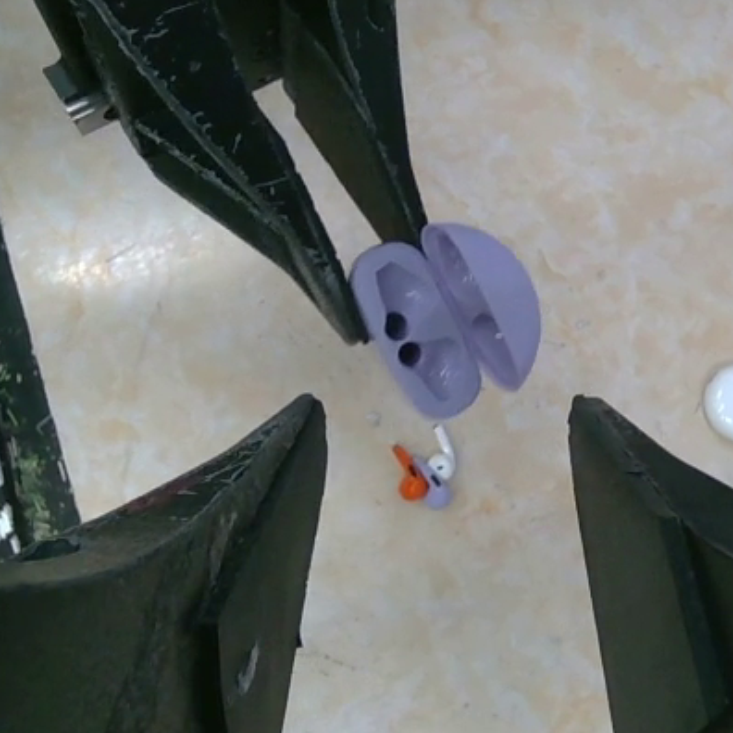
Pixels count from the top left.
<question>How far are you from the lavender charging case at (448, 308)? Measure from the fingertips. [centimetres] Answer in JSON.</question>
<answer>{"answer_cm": 4.4}</answer>
